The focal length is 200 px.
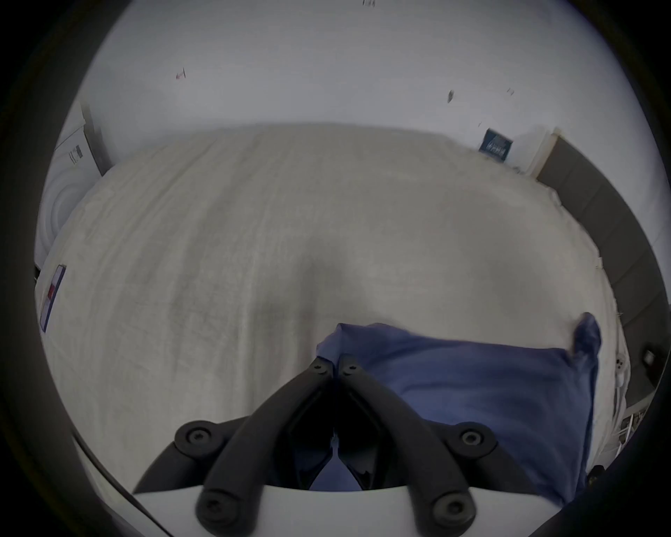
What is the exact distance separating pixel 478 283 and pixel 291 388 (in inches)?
9.16

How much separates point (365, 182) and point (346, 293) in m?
0.195

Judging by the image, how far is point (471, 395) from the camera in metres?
0.129

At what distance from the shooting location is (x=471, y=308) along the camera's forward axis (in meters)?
0.182

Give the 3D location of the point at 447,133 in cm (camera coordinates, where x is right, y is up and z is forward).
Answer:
(43.9, 53.5, 58.3)

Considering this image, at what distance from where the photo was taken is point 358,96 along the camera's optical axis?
0.499 metres

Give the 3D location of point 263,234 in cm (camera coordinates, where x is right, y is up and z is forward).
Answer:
(-8.1, 3.9, 21.1)

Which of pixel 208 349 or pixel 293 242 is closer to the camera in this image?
pixel 208 349

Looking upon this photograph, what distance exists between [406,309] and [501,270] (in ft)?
0.569

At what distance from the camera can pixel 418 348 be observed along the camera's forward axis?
152 millimetres

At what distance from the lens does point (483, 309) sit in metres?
0.181

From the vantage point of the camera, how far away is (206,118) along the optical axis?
0.498 m

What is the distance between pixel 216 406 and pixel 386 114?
32.90 inches

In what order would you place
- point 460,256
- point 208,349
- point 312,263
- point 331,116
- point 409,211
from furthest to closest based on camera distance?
point 331,116 → point 409,211 → point 460,256 → point 312,263 → point 208,349

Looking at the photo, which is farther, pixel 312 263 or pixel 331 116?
pixel 331 116

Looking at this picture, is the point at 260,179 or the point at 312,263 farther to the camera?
the point at 260,179

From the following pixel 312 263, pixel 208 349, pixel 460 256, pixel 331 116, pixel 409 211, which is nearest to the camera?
pixel 208 349

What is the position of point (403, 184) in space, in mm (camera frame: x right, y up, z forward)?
(112, 140, 299)

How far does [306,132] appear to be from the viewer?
436 mm

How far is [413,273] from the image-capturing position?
20.0 centimetres

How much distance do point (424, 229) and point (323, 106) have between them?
0.603 meters

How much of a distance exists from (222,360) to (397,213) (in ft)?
0.855

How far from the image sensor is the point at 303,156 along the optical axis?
1.090 ft
